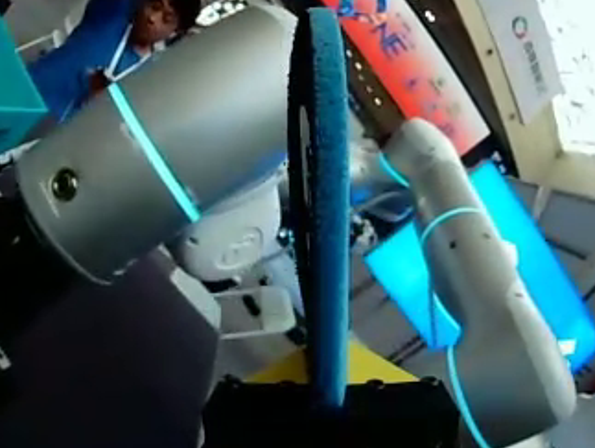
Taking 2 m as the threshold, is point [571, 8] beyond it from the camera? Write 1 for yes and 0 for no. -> 1
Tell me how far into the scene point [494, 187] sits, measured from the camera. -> about 1.41 m
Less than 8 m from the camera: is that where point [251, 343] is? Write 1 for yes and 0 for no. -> 1
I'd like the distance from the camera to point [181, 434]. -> about 0.62 m
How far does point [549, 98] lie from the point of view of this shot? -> about 6.44 m
